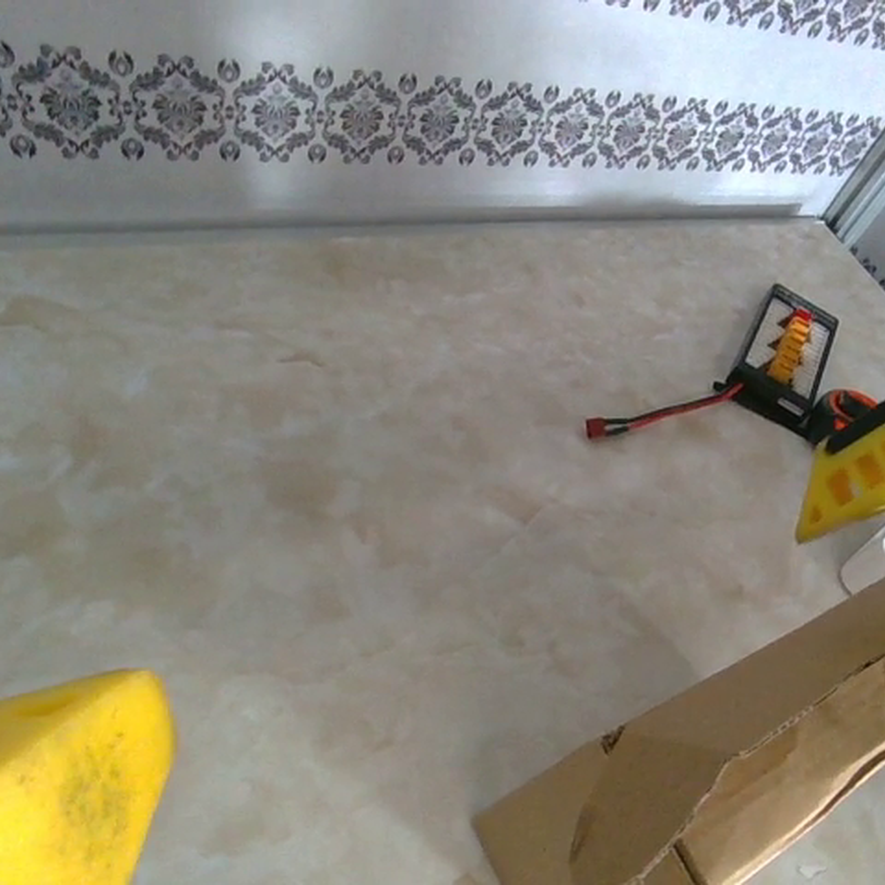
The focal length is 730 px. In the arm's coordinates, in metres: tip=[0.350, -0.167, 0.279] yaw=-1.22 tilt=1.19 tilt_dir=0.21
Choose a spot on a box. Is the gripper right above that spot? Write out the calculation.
Box: pixel (688, 797)
Where the gripper would land: below the image
Gap right in the image ≈ 0.065 m
Gap up in the image ≈ 0.014 m
Image right, in the arm's axes = (cos(yaw), sin(yaw)) = (cos(-1.22), sin(-1.22)) = (0.344, -0.939)
Image up, in the arm's axes = (-sin(yaw), cos(yaw)) = (0.939, 0.344)
Move = gap right * image right + gap up * image up = 0.065 * (0.344, -0.939) + 0.014 * (0.939, 0.344) = (0.036, -0.056) m
Goal = tip + move = (0.350, -0.167) + (0.036, -0.056) = (0.386, -0.223) m
Length of the move = sqrt(0.036^2 + (-0.056)^2) = 0.067 m
Lined up (within 0.02 m)? 0.067 >= 0.02, so no
